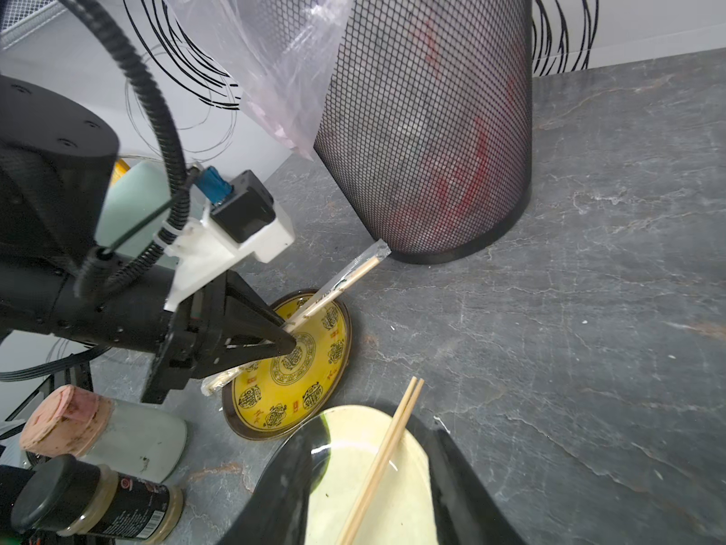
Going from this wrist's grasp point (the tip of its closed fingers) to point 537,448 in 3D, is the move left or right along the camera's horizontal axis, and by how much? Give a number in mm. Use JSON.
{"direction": "right", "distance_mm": 105}

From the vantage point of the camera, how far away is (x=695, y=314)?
0.188 m

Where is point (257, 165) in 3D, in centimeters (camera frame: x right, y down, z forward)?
(-24.5, -23.3, 71.4)

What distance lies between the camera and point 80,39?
0.493 meters

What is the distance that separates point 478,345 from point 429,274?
87 millimetres

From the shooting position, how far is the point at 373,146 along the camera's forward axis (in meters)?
0.220

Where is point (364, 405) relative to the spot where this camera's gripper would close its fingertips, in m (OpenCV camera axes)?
(-0.001, 0.052, 0.158)

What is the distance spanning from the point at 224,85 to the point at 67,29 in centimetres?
23.5

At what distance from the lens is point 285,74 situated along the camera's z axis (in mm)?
189

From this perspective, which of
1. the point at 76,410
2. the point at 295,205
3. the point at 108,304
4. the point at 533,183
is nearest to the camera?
the point at 108,304

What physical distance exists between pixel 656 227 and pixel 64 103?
0.388 m

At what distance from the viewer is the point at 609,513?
0.512 ft

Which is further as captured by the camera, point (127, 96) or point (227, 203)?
point (127, 96)

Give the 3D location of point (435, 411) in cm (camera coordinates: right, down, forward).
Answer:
(5.4, 9.6, 22.5)

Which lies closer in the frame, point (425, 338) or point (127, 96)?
point (425, 338)

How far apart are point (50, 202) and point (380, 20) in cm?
18.2

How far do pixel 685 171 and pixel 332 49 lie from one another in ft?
0.972

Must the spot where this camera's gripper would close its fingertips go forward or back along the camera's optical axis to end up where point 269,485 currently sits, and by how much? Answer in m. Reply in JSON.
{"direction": "back", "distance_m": 0.024}

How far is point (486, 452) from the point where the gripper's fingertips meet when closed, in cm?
14.0

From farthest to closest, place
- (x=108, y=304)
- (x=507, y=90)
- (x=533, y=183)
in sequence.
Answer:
(x=533, y=183) > (x=507, y=90) > (x=108, y=304)

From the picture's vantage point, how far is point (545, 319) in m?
0.228

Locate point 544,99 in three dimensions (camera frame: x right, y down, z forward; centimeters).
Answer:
(23.6, -21.0, 39.0)

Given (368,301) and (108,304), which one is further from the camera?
(368,301)

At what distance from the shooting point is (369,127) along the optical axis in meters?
0.209

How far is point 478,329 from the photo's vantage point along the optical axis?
24.6 centimetres

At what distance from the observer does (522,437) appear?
192mm

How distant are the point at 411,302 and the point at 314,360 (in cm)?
10.9
